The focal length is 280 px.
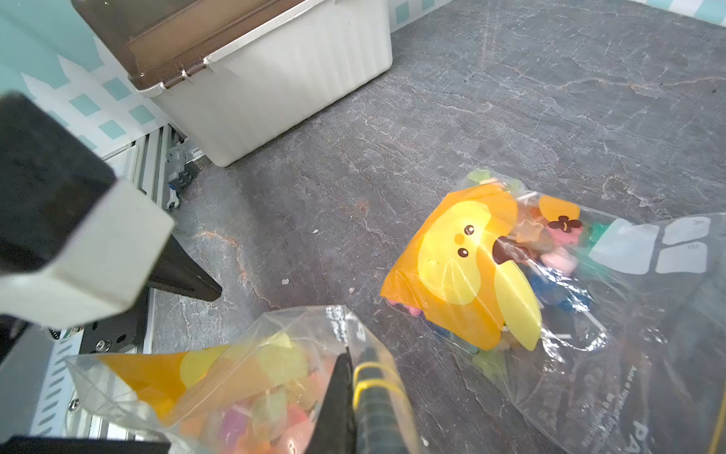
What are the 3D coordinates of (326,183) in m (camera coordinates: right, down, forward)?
(-0.047, -0.051, 0.343)

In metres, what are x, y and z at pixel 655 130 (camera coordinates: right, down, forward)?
(0.285, -0.089, 0.278)

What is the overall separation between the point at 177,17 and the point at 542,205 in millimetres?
390

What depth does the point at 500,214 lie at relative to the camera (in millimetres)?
220

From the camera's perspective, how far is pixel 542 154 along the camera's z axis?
29.3cm

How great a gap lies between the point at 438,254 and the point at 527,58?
321 millimetres

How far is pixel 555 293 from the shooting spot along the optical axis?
188 mm

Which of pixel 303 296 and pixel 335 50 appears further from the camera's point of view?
pixel 335 50

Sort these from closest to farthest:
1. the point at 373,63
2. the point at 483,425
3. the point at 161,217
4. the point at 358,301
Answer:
the point at 161,217, the point at 483,425, the point at 358,301, the point at 373,63

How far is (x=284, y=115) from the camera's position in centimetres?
38.8

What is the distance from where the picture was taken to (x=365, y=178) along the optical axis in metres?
0.33

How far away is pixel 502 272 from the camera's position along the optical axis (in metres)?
0.20

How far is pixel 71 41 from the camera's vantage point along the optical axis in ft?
1.29

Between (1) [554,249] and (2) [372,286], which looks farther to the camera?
(2) [372,286]

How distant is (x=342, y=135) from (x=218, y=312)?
256 millimetres

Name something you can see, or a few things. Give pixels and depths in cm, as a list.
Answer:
- brown-lidded storage box (263, 64): 32.9 cm

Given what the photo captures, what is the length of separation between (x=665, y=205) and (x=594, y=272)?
0.12 metres

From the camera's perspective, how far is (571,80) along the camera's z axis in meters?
0.34
